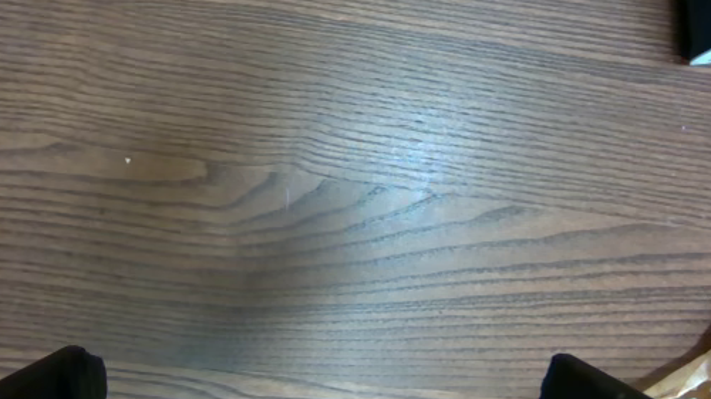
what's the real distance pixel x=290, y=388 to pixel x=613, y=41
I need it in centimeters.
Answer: 27.9
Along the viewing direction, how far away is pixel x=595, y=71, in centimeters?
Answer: 28.2
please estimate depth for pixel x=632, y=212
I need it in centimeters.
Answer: 29.1
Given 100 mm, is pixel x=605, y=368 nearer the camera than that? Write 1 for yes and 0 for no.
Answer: 0
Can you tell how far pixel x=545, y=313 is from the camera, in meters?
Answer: 0.288
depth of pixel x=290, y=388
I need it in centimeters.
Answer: 27.1
